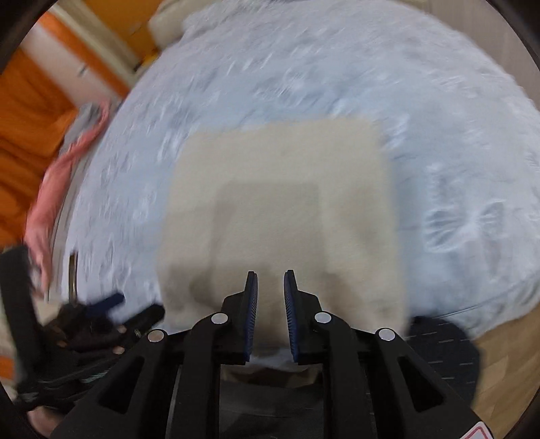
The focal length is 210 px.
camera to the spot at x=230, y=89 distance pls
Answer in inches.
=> 16.3 inches
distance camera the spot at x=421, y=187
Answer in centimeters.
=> 20.5 centimeters
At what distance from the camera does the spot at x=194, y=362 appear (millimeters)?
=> 56 millimeters
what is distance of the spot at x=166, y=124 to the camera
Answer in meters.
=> 0.464 meters
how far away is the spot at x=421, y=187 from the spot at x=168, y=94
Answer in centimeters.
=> 78.2 centimeters
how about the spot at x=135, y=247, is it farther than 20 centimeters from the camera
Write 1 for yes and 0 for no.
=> 1
